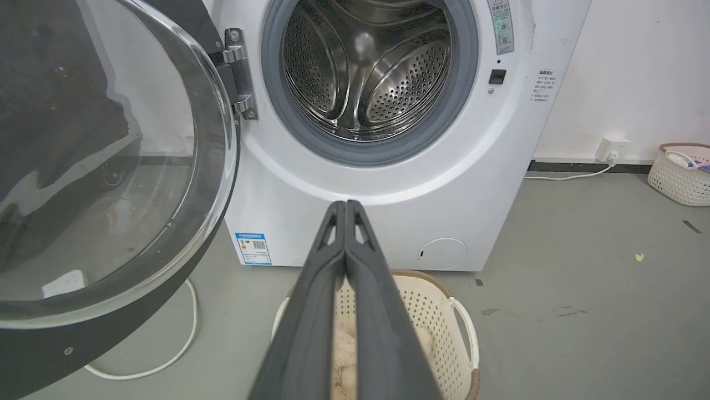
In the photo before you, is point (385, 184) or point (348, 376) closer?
point (348, 376)

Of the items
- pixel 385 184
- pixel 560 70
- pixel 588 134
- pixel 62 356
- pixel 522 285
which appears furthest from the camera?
pixel 588 134

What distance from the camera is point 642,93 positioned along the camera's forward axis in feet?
2.971

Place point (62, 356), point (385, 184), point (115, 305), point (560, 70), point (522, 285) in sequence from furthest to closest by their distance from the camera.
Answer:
point (522, 285), point (385, 184), point (560, 70), point (62, 356), point (115, 305)

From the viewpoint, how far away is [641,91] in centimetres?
90.2

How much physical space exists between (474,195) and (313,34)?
22.88 inches

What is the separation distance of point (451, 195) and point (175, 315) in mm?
665

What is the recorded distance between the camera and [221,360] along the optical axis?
0.529 metres

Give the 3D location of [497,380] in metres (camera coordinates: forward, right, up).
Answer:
(0.501, 0.277, -0.356)

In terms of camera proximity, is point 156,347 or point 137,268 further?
point 156,347

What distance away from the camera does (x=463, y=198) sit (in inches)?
21.14

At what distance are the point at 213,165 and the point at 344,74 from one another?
1.855 feet

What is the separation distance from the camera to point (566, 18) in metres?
0.356

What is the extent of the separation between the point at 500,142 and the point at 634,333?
551 mm

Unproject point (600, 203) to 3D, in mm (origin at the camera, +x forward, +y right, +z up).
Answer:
(928, 884, -34)

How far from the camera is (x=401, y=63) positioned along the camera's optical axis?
0.756m

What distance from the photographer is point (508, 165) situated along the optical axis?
1.606ft

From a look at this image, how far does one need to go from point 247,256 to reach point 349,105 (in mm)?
521

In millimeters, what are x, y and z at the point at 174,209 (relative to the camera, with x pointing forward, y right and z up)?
(318, -210, -19)

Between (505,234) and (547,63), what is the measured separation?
56.2cm

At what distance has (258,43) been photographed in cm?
41.2

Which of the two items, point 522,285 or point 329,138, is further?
point 522,285

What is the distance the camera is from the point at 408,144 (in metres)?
0.497
